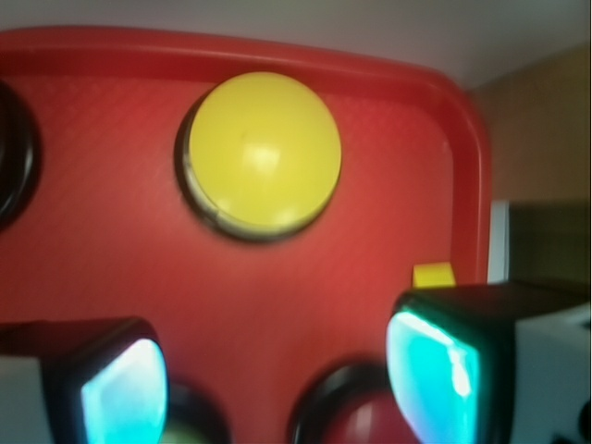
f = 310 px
<question>If you stretched a string from the point at (135, 212) straight to the point at (402, 180), how long would it be? Use a full sentence.</question>
<answer>The direct distance between the point at (135, 212) and the point at (402, 180) works out to 158 mm.</answer>
<question>If you stretched a string from the point at (100, 43) straight to the point at (279, 251), how long would it be? Use a full sentence.</question>
<answer>The direct distance between the point at (100, 43) and the point at (279, 251) works out to 139 mm.</answer>
<question>If you stretched a string from the point at (169, 50) straight to the point at (315, 247), how long would it be? Use a full sentence.</question>
<answer>The direct distance between the point at (169, 50) and the point at (315, 247) works out to 128 mm.</answer>
<question>depth from camera for the point at (315, 247)
Use a full sentence.</question>
<answer>The point at (315, 247) is at a depth of 178 mm.</answer>
<question>Depth of the point at (169, 50) from the viewer? Use a full sentence.</question>
<answer>The point at (169, 50) has a depth from the camera of 144 mm.</answer>
<question>Depth to the point at (478, 187), please. Use a full sentence.</question>
<answer>The distance between the lens and the point at (478, 187) is 186 mm.</answer>
